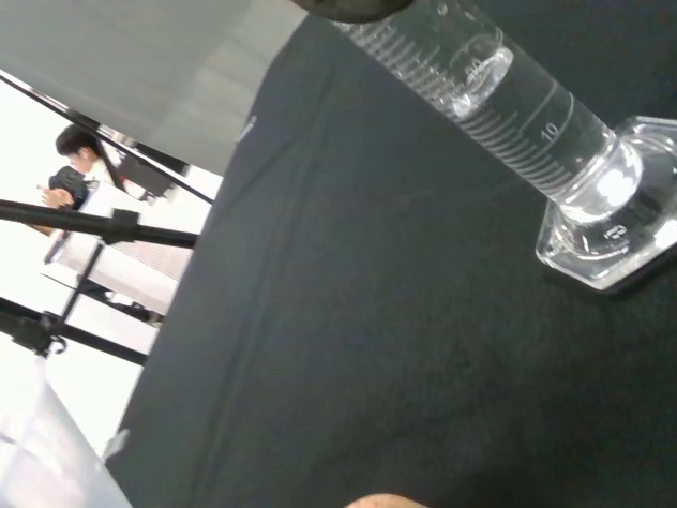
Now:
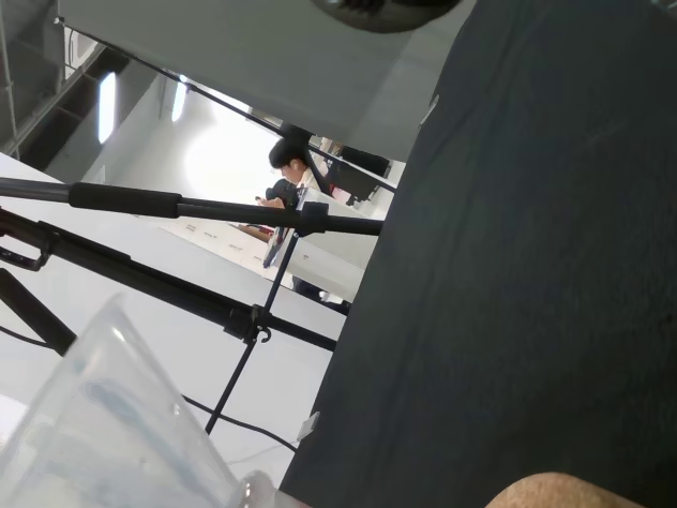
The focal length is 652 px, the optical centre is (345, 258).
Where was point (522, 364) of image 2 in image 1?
[346, 392]
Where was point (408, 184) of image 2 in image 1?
[226, 203]
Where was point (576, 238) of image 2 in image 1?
[393, 284]
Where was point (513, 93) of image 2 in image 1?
[333, 136]
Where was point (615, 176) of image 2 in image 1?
[424, 235]
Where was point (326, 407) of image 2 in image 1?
[136, 425]
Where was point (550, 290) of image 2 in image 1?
[370, 328]
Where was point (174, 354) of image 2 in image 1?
out of view
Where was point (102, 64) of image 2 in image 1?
out of view
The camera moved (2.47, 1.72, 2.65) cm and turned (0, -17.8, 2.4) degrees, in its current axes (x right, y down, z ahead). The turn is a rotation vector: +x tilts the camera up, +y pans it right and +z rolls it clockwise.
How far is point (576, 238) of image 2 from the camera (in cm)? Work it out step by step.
In image 1: (393, 284)
Lens distortion: small
Without the rotation = (393, 284) rotated by (0, 17.8, -2.4) degrees = (610, 279)
Shift in y = 279 - 238 = 41 px
Pixels from centre = 279 - 258 = 21 px
Depth = (focal length · move down - pixels from centre · move ahead) / shift = (652 · 1.72 - 21 · 2.65) / 41 = (1121.44 - 55.65) / 41 = 1065.79 / 41 = 26.0 cm
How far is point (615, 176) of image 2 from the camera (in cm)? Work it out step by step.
In image 1: (424, 235)
Lens distortion: small
Without the rotation = (424, 235) rotated by (0, 17.8, -2.4) degrees = (644, 225)
Shift in y = 225 - 176 = 49 px
Pixels from centre = 225 - 258 = -33 px
Depth = (focal length · move down - pixels from centre · move ahead) / shift = (652 · 1.72 - (-33) · 2.65) / 49 = (1121.44 - (-87.45)) / 49 = 1208.89 / 49 = 24.7 cm
